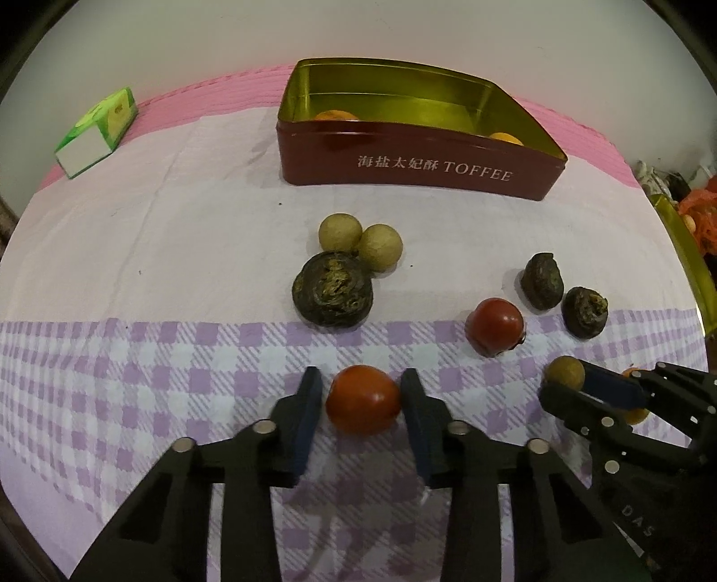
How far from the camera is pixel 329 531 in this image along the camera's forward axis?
96 mm

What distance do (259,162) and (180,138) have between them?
0.421ft

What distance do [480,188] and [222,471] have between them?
235 mm

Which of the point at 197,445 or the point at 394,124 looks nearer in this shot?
the point at 197,445

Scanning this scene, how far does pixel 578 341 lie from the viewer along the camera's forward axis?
0.146m

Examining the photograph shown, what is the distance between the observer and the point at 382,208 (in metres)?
0.176

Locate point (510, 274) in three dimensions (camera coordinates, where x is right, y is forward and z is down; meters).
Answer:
(0.100, 0.164, -0.019)

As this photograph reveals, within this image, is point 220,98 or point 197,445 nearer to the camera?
point 197,445

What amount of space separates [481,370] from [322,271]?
0.097 meters

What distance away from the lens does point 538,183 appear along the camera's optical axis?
0.602ft

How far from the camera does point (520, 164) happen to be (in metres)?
0.166

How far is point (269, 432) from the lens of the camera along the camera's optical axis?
0.076 meters

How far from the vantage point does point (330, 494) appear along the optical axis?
0.105 meters

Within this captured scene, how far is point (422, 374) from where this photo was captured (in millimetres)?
133

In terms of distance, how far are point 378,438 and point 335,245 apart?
99mm

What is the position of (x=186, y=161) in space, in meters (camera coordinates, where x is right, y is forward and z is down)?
(-0.158, 0.190, -0.129)

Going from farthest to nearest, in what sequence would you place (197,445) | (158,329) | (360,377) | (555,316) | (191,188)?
(191,188), (555,316), (158,329), (360,377), (197,445)

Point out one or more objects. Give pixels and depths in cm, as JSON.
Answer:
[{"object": "toffee tin", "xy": [416, 168], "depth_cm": 17.3}]
